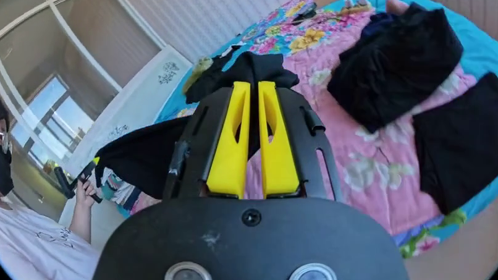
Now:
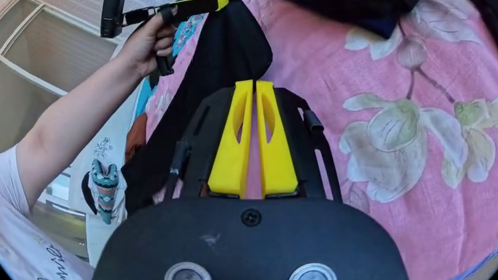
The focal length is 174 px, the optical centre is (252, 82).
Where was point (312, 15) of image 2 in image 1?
[345, 112]
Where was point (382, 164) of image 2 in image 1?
[358, 180]
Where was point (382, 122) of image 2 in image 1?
[361, 165]
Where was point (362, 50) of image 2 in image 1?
[361, 136]
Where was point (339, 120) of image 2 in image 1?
[345, 162]
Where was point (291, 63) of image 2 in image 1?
[329, 133]
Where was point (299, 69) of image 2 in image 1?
[332, 137]
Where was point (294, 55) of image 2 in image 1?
[331, 129]
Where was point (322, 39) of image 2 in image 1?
[346, 126]
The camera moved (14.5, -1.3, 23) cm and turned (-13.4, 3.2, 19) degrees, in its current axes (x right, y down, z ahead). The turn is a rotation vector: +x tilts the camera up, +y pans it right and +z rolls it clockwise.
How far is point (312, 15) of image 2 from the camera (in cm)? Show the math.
In image 1: (345, 112)
Lens distortion: too large to triangulate
Depth ≈ 22.0 cm
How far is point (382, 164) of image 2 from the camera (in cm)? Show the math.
In image 1: (358, 180)
Lens distortion: too large to triangulate
Depth ≈ 10.6 cm
